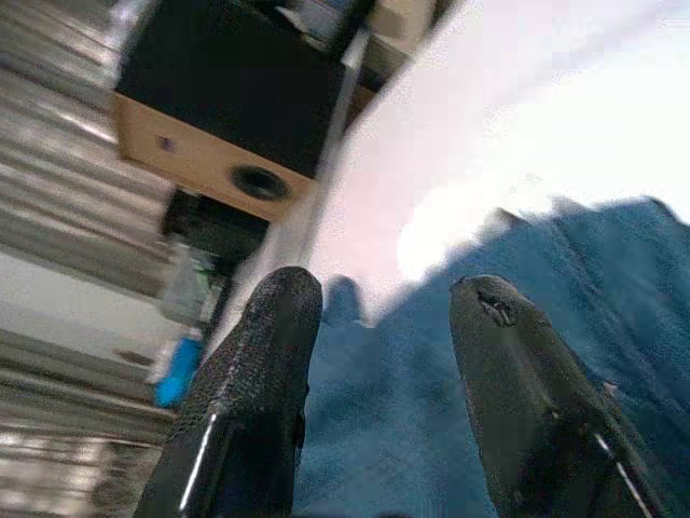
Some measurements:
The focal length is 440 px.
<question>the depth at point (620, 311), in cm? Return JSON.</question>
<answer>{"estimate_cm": 13.4}</answer>
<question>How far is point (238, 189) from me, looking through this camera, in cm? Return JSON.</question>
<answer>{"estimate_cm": 83.2}</answer>
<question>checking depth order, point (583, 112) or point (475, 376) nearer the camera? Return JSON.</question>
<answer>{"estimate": "point (475, 376)"}</answer>
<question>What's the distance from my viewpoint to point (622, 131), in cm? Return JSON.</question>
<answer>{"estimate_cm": 19.7}</answer>
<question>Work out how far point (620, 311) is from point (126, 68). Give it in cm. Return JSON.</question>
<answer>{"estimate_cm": 74.0}</answer>
